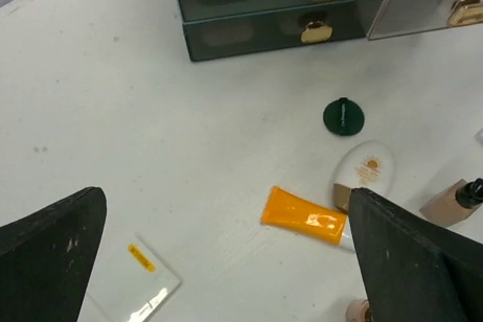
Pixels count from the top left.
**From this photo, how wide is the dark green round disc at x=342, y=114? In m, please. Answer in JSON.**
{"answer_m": 0.052}

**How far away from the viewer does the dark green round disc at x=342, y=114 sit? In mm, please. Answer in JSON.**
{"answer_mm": 510}

